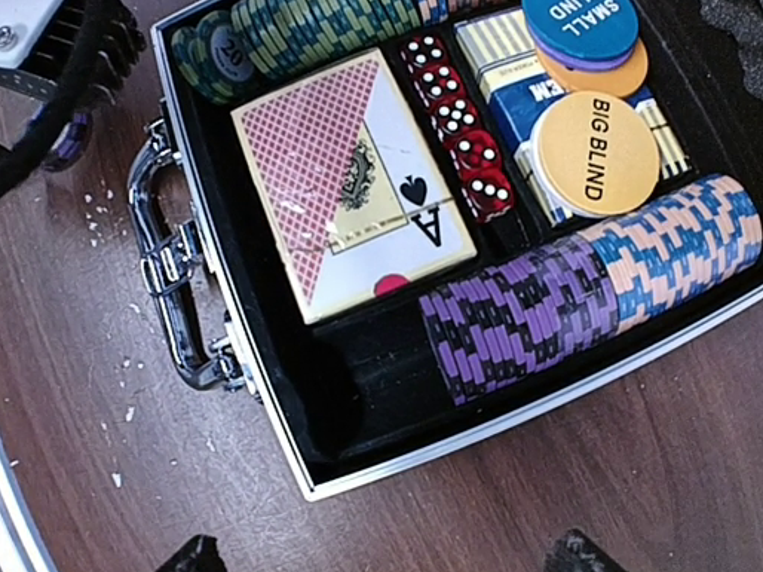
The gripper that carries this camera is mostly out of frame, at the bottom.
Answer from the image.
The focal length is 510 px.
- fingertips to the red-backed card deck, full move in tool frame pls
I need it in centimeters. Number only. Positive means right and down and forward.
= -0.6, -4.0, 10.6
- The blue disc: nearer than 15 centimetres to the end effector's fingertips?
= no
